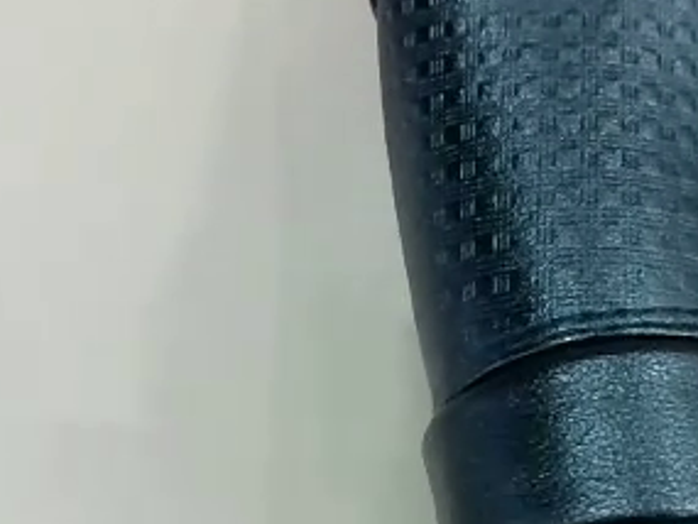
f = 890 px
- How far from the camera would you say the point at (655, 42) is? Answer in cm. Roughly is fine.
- 13 centimetres or so.
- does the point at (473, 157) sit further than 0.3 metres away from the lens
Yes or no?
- no
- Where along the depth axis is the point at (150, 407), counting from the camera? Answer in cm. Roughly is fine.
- The depth is 22 centimetres.
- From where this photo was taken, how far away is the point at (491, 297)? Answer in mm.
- Around 132 millimetres.
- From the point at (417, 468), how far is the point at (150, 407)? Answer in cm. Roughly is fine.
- Roughly 7 centimetres in a straight line.
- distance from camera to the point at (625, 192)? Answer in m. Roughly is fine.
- The camera is 0.13 metres from the point at (625, 192).
